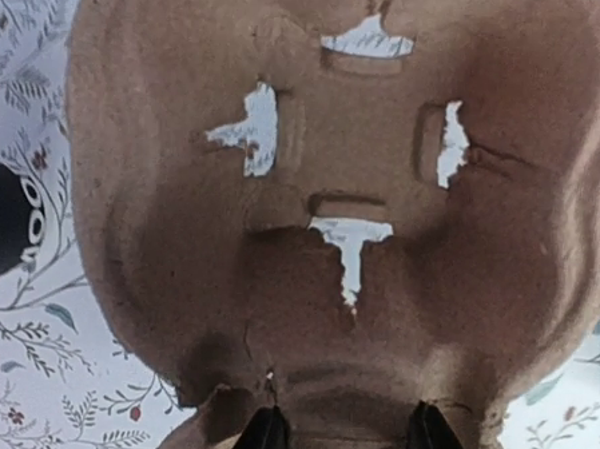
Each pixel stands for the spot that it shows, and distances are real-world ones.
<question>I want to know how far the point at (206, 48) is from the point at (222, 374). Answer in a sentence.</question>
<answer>Measured point to point, the point at (206, 48) and the point at (222, 374) are 6.7 centimetres apart.</answer>
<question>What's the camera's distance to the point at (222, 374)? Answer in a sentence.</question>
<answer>The distance between the lens and the point at (222, 374) is 9.5 centimetres.</answer>
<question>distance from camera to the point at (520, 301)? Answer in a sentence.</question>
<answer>The point at (520, 301) appears at a camera distance of 8.8 centimetres.</answer>
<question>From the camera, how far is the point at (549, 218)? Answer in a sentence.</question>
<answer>The point at (549, 218) is at a depth of 8.0 centimetres.</answer>
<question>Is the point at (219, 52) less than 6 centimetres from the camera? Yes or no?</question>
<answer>No</answer>
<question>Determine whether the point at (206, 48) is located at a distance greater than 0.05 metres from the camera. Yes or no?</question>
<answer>Yes</answer>
